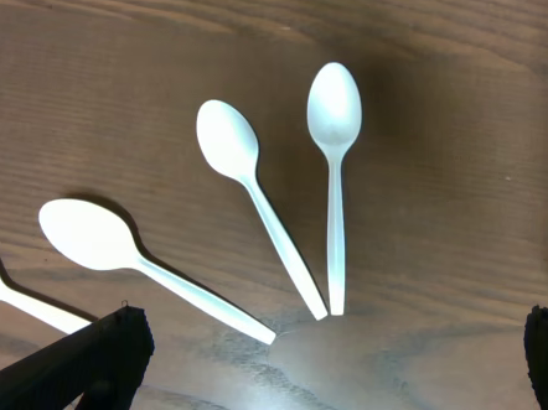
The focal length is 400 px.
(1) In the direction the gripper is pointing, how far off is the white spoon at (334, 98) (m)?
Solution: 0.206
